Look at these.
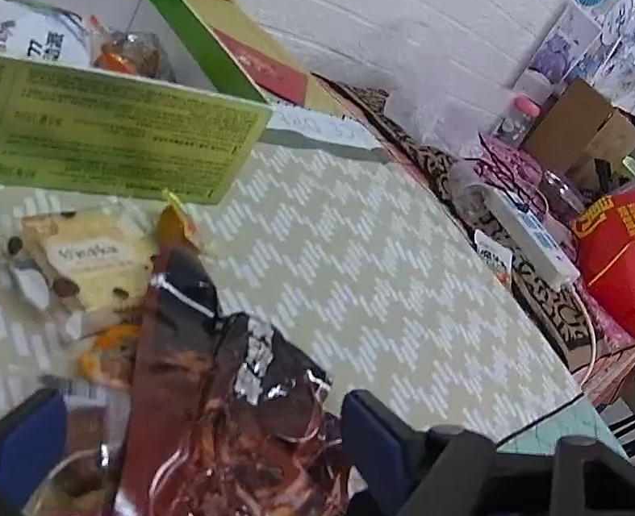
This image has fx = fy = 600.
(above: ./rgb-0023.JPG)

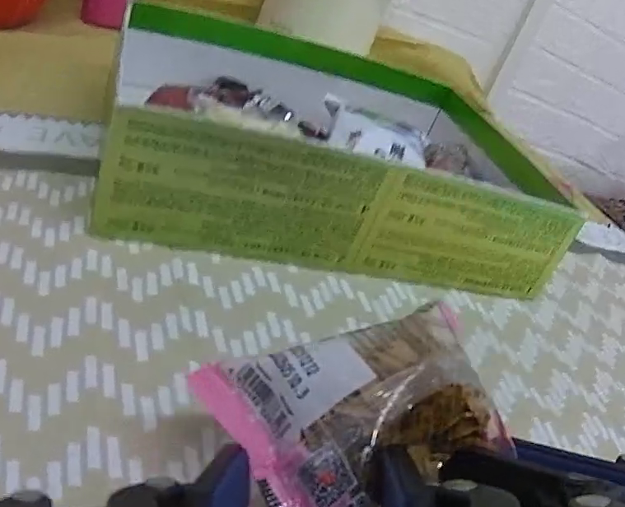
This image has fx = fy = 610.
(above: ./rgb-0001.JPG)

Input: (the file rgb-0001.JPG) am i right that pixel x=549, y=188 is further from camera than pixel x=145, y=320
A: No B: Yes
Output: B
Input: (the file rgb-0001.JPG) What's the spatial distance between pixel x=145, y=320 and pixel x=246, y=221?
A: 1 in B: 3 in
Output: B
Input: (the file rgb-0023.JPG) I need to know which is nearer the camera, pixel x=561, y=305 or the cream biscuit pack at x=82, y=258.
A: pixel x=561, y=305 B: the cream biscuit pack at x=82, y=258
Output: B
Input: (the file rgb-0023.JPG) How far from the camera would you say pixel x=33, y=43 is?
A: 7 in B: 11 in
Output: B
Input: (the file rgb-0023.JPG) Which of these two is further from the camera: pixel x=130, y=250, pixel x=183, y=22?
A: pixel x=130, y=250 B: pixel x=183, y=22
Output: B
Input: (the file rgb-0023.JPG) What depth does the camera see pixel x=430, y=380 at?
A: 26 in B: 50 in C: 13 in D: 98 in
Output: C
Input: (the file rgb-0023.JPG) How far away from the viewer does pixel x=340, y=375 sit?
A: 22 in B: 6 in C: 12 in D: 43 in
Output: C
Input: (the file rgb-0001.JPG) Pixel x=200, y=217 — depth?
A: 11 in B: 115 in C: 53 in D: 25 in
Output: A
